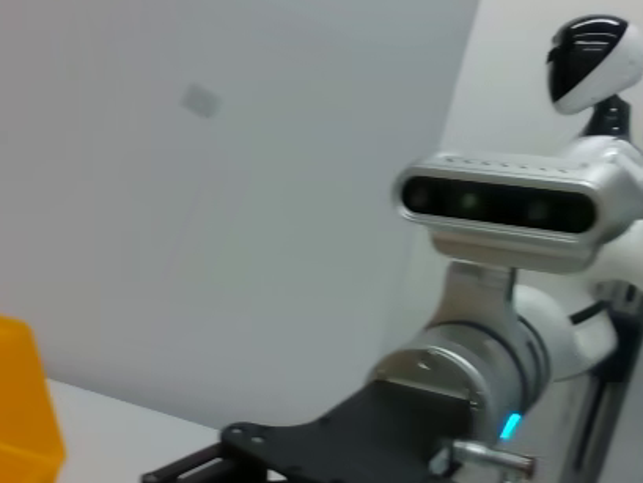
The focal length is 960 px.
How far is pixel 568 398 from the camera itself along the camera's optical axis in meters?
2.099

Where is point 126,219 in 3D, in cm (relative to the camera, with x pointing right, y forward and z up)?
(-17.1, 83.2, 2.0)

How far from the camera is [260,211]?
824 millimetres

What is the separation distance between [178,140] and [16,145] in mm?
146

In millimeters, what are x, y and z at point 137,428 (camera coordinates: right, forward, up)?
(-143, 734, -146)

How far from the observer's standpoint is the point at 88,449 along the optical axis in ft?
2.173

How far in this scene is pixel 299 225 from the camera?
2.701 feet

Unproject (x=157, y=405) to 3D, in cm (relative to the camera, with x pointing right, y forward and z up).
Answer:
(-14.5, 84.3, -14.6)

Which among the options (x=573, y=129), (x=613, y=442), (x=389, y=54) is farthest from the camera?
(x=573, y=129)

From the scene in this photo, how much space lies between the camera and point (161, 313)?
0.836 metres

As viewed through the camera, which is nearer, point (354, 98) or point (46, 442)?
point (46, 442)

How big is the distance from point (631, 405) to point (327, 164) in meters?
1.339

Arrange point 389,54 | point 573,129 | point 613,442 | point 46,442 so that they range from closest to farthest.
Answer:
1. point 46,442
2. point 389,54
3. point 613,442
4. point 573,129

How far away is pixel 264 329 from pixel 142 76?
9.60 inches

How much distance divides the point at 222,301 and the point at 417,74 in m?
0.253

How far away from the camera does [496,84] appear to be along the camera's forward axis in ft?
8.277

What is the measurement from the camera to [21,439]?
465mm

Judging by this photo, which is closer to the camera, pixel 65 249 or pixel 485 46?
pixel 65 249

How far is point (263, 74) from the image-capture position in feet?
2.673

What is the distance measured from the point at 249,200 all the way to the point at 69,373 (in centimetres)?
22.6

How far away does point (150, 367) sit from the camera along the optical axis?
0.840m

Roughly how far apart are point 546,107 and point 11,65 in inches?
74.60

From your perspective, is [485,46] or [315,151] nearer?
[315,151]
